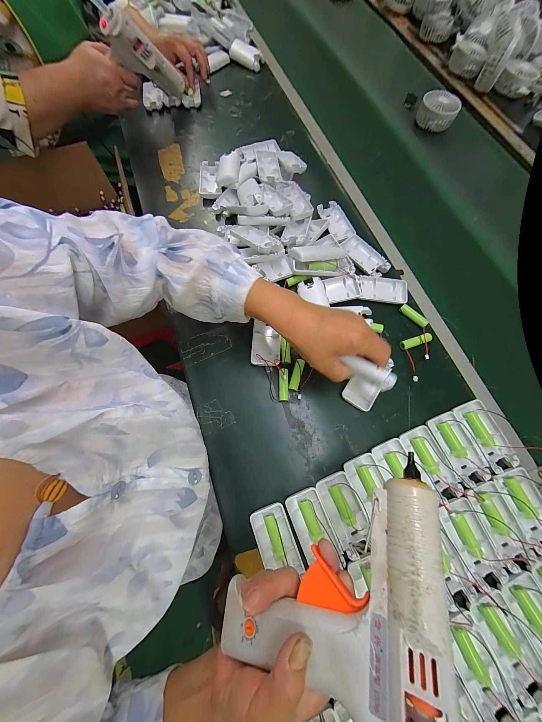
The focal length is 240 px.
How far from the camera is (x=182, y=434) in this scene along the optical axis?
22.5cm

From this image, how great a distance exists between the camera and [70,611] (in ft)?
0.49

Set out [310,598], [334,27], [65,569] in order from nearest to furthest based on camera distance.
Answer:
[65,569] → [310,598] → [334,27]

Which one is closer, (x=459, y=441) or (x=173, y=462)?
(x=173, y=462)

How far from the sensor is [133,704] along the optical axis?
21.0cm

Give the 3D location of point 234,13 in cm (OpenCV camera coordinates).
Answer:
(-9.9, -94.4, 64.2)

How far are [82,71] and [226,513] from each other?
78.8cm

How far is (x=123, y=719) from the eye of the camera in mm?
203

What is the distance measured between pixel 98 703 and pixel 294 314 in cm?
34.0

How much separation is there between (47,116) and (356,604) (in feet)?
2.76

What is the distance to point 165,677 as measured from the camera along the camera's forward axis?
0.22 meters

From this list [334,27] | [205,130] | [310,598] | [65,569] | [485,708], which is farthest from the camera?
[334,27]

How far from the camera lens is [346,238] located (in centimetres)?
44.8

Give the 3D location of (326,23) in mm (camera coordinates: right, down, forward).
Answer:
(171, -1033, 724)

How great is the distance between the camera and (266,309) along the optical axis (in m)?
0.26

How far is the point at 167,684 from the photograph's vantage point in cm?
21.6

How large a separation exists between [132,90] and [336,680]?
2.860ft

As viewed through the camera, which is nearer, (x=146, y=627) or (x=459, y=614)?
(x=146, y=627)

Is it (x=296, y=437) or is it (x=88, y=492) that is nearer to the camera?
(x=88, y=492)

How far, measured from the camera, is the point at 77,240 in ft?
0.65

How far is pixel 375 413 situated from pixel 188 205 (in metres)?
0.53

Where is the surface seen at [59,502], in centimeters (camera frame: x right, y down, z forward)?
(-14.3, 9.6, 16.0)

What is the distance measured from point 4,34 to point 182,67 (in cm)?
31.9
